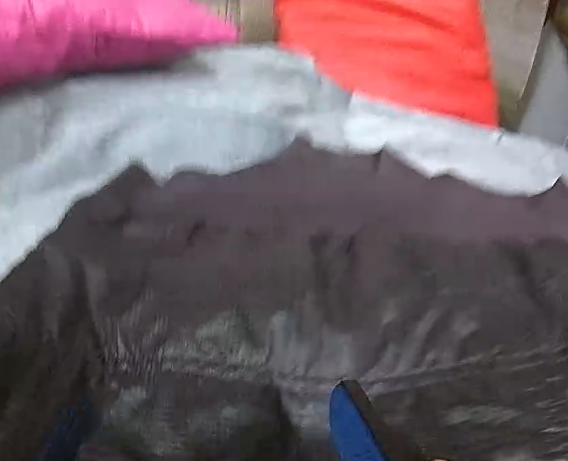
the point at column 254, row 112 distance from lens ... 393 mm
farther object (the point at column 175, row 247 | the point at column 204, row 116) ... The point at column 204, row 116
farther item, the point at column 216, row 319 vs the point at column 122, row 63 ... The point at column 122, row 63
viewer distance to the point at column 20, row 156 ... 314 mm
true distance the point at column 216, row 319 to the point at column 175, row 247 ... 55 mm
viewer distance to the point at column 472, row 153 ... 487 mm
